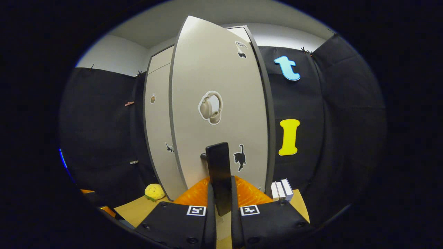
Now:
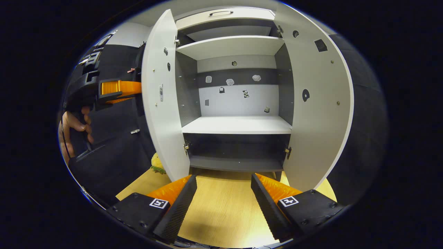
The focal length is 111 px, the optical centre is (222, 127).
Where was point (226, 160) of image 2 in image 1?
hidden
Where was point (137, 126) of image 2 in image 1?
[136, 158]
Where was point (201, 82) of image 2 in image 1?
hidden
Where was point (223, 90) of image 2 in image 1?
hidden
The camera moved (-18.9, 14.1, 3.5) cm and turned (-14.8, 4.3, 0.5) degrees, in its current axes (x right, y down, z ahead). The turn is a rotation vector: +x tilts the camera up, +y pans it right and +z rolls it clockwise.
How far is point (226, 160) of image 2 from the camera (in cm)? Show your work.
Match in image 1: hidden, so can't triangulate
Depth ≈ 53.7 cm
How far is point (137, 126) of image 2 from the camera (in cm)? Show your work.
Match in image 1: (136, 158)
Lens distortion: too large to triangulate
Depth ≈ 71.1 cm
